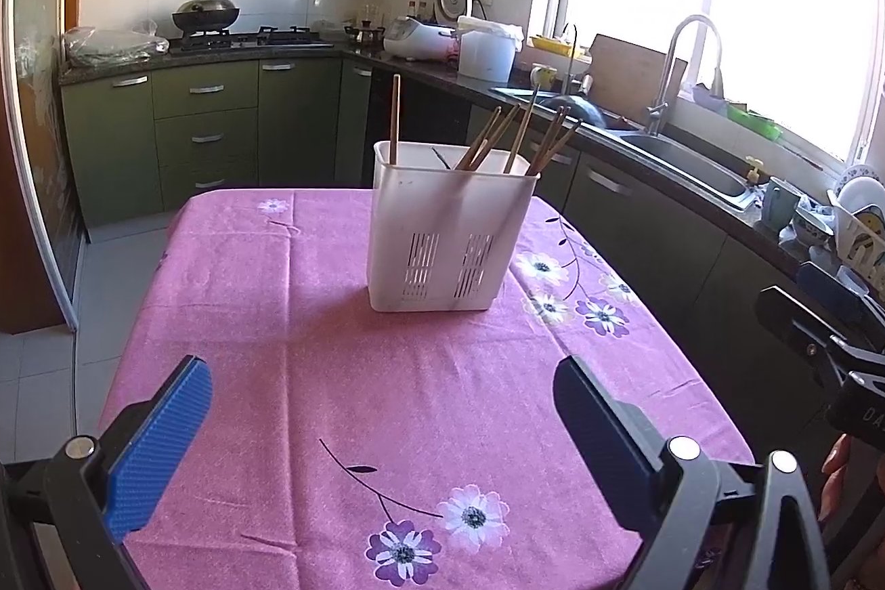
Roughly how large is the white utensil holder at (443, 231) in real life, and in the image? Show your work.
True size ≈ 16.4 cm
Edge pixels: (447, 310), (457, 146)
Size in the image = √((457 - 447)² + (310 - 146)²) = 164 px
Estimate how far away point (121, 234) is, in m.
1.690
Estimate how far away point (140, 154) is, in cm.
154.8
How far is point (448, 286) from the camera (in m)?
0.403
